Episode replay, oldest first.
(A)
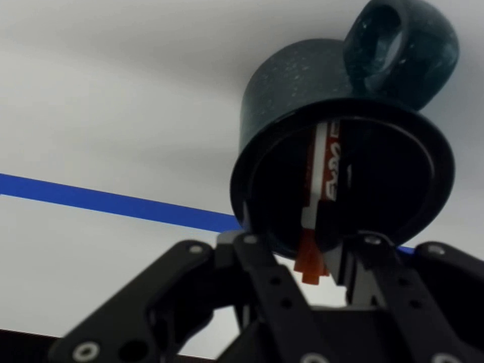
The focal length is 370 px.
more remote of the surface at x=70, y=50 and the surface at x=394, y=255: the surface at x=70, y=50
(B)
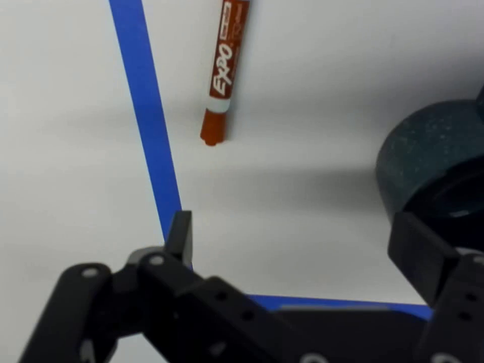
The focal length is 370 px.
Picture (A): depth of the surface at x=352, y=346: 8.5 cm
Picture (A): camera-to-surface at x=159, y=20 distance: 21.5 cm
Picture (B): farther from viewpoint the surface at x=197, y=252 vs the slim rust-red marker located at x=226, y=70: the surface at x=197, y=252
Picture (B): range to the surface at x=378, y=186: 26.2 cm
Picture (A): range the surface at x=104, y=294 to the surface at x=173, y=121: 23.7 cm
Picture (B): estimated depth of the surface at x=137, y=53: 25.9 cm
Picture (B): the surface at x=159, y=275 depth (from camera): 10.7 cm
